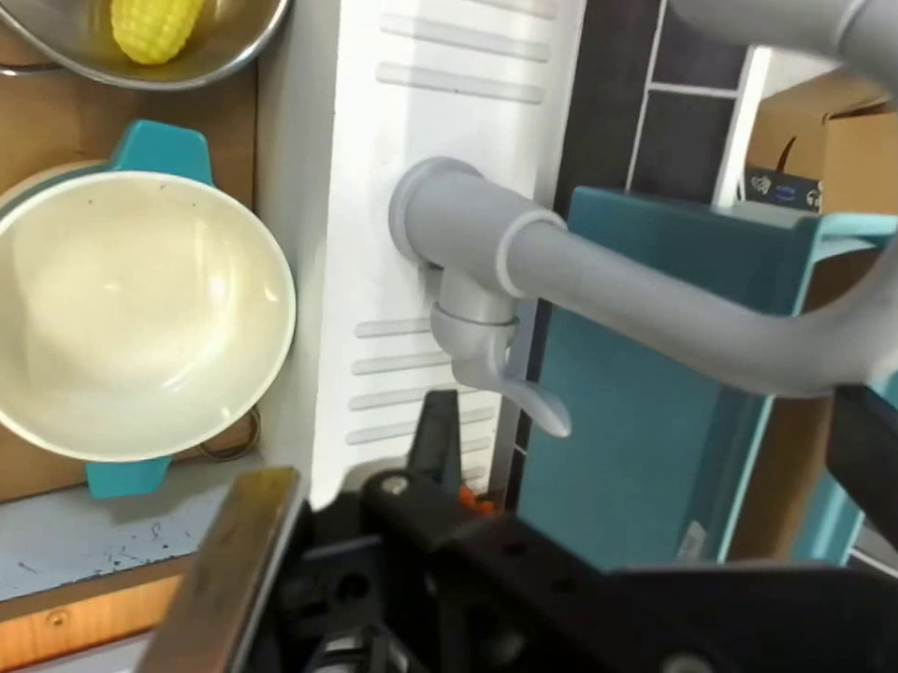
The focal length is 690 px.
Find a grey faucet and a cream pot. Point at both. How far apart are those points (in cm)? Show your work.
Grey faucet: pixel (669, 291), depth ~ 20.3 cm
Cream pot: pixel (126, 319), depth ~ 31.8 cm
Difference across the image ~ 22.9 cm
Depth difference = 31.8 - 20.3 = 11.5 cm
Distance = sqrt(difference across the image**2 + depth difference**2) = sqrt(22.9**2 + 11.5**2) = 25.6 cm
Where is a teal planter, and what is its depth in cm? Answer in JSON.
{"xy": [613, 468], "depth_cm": 28.9}
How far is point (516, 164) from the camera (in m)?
0.321
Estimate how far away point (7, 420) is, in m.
0.260
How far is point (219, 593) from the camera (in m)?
0.085
